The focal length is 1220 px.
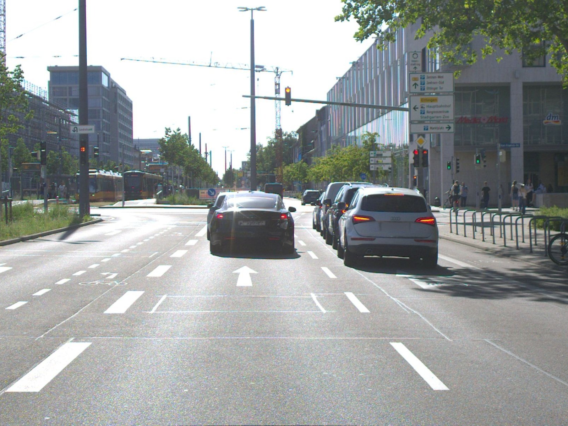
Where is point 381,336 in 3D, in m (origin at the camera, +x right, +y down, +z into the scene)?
(1.03, 1.30, 12.87)

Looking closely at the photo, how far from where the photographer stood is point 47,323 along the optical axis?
13.9 m

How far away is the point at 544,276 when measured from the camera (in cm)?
2337

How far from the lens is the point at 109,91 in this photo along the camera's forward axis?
5520 centimetres

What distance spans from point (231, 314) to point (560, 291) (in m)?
6.65

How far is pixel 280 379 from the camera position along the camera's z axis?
987cm

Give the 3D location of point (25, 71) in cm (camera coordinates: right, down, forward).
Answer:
(-865, -469, 4051)

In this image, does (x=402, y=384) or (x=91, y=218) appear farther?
(x=91, y=218)

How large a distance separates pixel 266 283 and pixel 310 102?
36638mm

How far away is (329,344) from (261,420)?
4280 mm

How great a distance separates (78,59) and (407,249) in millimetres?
34273

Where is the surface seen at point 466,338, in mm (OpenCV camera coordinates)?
(1925, 1316, 12879)

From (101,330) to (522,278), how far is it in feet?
36.1

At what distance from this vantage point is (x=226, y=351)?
1170cm

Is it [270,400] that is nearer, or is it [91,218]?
[270,400]

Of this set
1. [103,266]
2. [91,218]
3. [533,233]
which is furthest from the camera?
[91,218]

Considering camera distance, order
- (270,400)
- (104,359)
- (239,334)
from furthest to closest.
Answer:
(239,334) → (104,359) → (270,400)

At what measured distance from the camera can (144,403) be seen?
8.71m

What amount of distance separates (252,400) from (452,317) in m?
6.62

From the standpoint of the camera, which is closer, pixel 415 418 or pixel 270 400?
pixel 415 418

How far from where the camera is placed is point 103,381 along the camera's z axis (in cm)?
954

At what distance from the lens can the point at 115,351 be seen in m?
11.4

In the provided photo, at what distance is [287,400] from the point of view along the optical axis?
8.75 m
